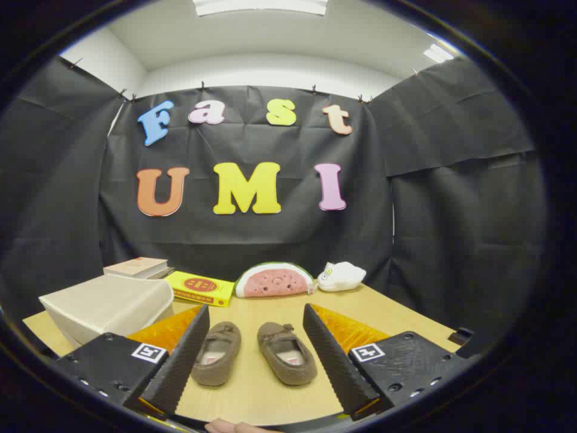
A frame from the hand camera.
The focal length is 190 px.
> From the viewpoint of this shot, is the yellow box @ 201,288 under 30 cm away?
No.
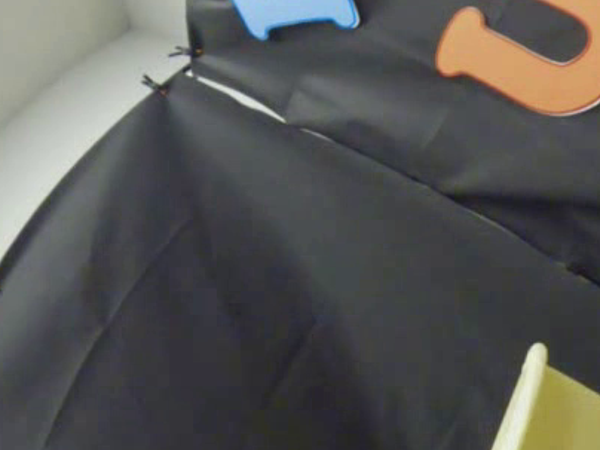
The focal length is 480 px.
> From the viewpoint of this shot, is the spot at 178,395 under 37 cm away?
No.
